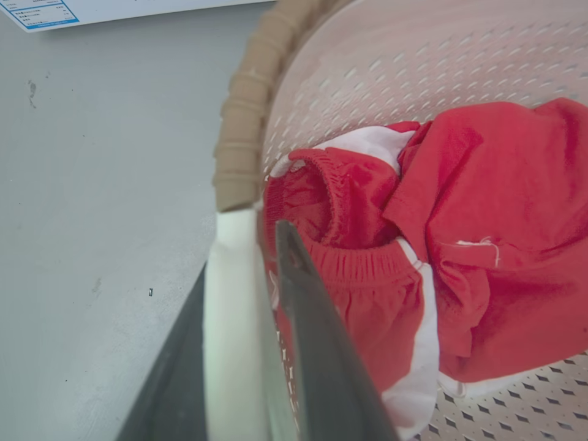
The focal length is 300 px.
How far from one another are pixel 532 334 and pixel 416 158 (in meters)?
0.163

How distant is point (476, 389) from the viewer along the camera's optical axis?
0.249m

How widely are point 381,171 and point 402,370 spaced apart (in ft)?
0.411

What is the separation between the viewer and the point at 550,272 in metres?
0.226

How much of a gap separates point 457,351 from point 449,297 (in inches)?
1.94

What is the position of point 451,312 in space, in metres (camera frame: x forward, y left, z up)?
(0.213, -0.107, -0.063)

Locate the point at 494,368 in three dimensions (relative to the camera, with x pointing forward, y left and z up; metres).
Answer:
(0.238, -0.153, -0.113)

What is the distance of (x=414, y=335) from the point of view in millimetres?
195

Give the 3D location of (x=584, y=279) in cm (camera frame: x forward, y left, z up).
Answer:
(22.4, -20.9, -4.3)

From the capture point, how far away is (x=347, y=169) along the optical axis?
19.2 centimetres

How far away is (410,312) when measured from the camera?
19.3cm

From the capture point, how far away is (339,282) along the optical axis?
0.586 feet

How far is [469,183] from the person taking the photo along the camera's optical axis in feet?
0.672

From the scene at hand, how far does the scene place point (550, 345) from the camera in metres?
0.236

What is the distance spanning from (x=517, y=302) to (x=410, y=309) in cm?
10.2

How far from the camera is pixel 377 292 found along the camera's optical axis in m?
0.187

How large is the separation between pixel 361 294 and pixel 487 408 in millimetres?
165

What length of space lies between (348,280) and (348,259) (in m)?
0.012
